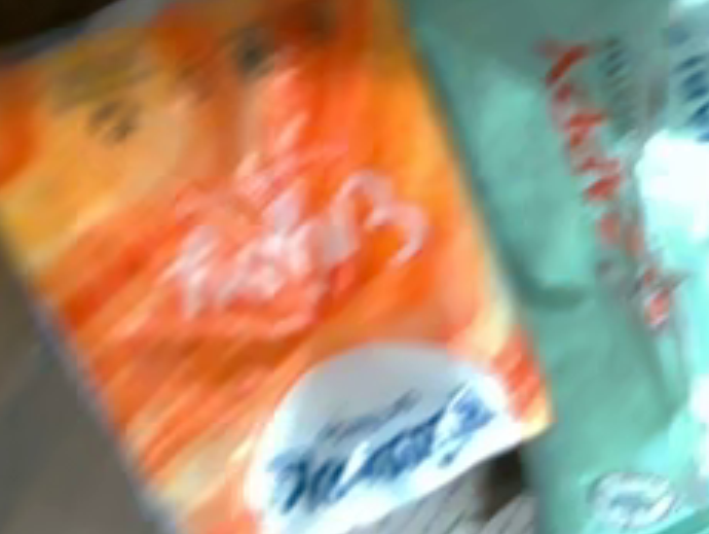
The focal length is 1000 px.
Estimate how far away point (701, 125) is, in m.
0.132
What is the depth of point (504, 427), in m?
0.135
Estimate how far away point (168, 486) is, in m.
0.125
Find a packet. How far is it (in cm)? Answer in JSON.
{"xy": [201, 152], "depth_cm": 11.4}
